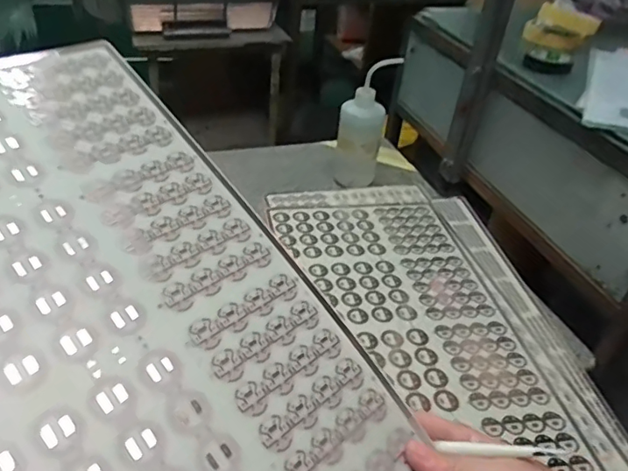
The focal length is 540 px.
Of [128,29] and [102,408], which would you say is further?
[128,29]

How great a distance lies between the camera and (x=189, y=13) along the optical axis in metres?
1.501

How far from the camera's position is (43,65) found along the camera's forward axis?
0.399 m

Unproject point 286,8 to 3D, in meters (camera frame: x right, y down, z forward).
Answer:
(-0.084, -0.692, 1.631)

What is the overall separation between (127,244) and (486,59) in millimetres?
623

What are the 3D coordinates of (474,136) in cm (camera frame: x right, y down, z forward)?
(24.7, -15.4, 85.0)

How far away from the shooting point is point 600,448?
520mm

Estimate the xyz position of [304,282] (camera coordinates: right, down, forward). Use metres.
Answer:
(-0.007, 0.032, 0.363)

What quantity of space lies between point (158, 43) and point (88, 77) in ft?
4.020

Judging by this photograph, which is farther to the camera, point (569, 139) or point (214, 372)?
point (569, 139)

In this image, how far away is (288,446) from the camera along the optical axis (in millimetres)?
298

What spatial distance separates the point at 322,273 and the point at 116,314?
1.291 ft

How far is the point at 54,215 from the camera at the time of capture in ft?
0.716

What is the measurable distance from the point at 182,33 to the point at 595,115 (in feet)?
3.973

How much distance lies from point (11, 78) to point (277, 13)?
4.515ft

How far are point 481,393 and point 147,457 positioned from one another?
38.5 cm

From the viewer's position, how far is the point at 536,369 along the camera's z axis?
0.582 metres

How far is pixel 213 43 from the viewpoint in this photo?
5.107 ft

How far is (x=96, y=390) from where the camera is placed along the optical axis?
0.897 ft

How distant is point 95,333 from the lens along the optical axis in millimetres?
290

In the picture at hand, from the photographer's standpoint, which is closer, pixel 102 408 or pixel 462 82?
pixel 102 408

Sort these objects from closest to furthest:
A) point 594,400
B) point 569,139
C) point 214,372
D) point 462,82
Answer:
1. point 214,372
2. point 594,400
3. point 569,139
4. point 462,82

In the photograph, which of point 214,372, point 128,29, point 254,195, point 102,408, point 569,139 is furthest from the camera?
point 128,29
